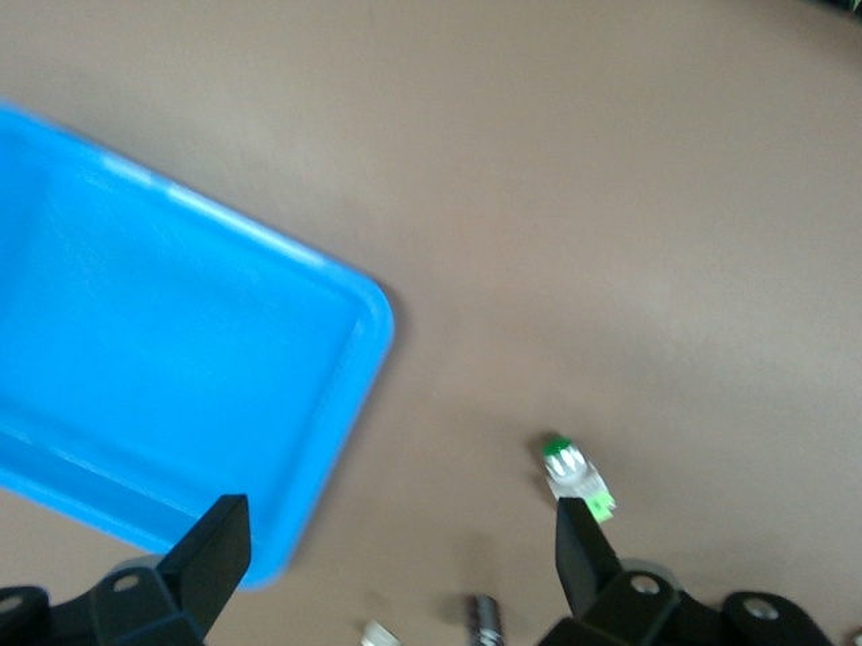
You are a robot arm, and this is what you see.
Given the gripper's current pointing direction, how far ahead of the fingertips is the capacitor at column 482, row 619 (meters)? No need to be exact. 0.22m ahead.
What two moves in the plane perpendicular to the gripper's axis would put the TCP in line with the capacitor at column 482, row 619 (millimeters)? You'd move 47mm to the right and 183mm down.
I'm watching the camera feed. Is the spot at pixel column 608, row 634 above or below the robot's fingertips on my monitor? The spot at pixel column 608, row 634 appears below the robot's fingertips in the camera image.
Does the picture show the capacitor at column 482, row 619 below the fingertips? Yes.
